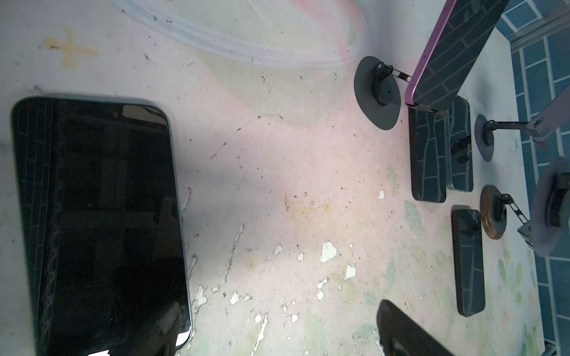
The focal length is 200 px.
Prompt: Does the wide dark phone at (x=466, y=218) lie left or right of the jaws?
Response: right

Prompt: How far ahead of your fingertips is the wide dark phone at (x=466, y=218), counting only the way the gripper faces in cm?
Response: 19.5

